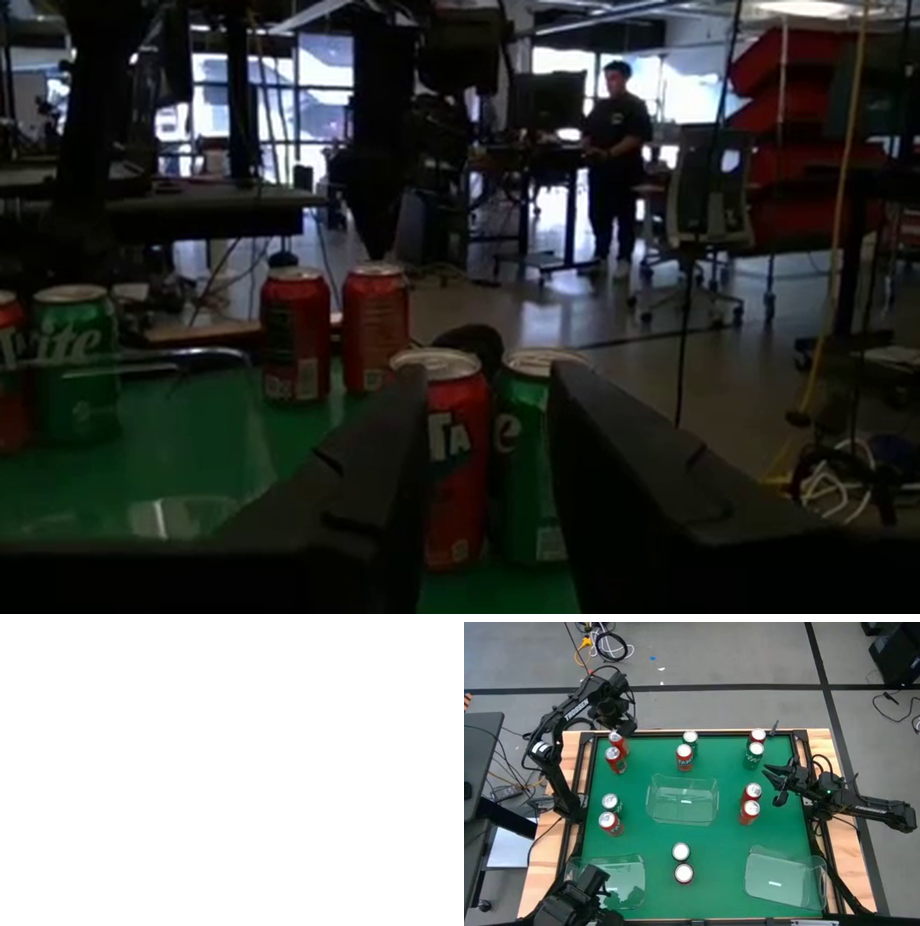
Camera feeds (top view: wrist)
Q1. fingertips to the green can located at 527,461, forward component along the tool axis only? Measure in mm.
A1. 242 mm

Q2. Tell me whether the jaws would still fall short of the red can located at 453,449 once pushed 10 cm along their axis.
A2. yes

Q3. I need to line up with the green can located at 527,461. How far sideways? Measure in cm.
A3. 6.0 cm to the right

